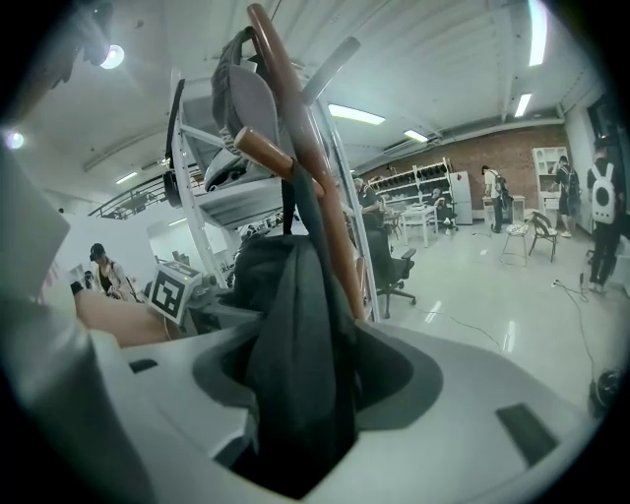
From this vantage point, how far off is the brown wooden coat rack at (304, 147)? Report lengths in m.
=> Roughly 0.134 m from the viewpoint.
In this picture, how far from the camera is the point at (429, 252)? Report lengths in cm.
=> The camera is 245.0 cm from the point at (429, 252).
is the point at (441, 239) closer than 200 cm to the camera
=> no
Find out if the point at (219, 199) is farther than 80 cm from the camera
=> no
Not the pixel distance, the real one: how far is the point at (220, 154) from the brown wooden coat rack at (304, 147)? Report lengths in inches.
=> Just about 19.6 in.
